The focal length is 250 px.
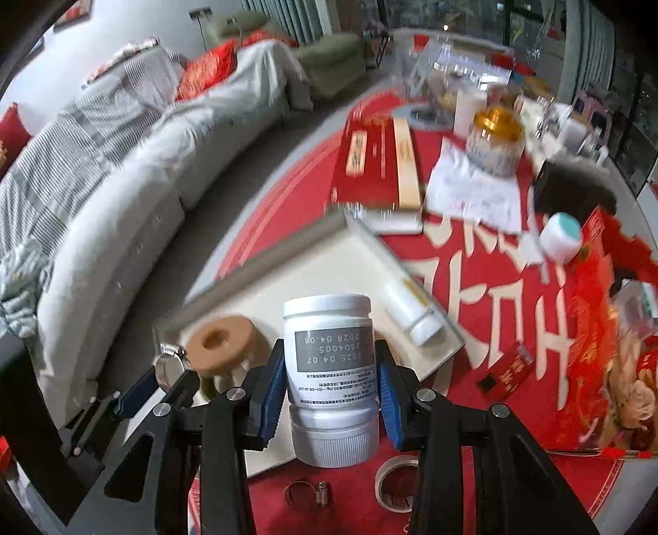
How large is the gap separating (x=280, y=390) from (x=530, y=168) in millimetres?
542

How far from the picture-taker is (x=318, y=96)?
1324mm

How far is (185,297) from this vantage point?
867 mm

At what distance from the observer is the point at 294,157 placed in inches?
46.95

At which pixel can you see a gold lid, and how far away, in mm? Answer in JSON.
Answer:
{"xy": [493, 138], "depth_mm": 288}

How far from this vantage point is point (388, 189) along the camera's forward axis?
32.2 centimetres

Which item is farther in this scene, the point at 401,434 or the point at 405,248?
the point at 405,248

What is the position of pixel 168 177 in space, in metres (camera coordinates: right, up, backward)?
(-0.579, 0.369, -0.710)

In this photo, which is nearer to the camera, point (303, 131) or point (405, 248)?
point (405, 248)

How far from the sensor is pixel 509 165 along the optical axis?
0.31 m

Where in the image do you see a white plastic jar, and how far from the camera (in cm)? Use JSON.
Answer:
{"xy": [331, 371], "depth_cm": 9.4}

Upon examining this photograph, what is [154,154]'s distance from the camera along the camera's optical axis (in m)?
0.67

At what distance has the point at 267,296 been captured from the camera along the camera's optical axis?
29.1cm

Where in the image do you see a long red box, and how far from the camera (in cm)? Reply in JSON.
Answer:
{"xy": [372, 161], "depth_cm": 36.0}

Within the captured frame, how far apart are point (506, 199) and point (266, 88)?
1212mm

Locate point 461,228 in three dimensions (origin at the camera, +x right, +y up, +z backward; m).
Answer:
(0.172, 0.070, -0.300)

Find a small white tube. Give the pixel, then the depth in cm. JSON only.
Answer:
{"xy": [413, 309], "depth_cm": 22.2}

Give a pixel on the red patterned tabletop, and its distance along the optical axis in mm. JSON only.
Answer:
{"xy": [473, 255], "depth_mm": 278}

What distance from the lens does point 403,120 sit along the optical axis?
1.383 feet

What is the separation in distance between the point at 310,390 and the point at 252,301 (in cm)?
21.6

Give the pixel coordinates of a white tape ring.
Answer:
[397, 484]

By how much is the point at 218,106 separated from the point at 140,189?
491 millimetres

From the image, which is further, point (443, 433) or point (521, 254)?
point (521, 254)
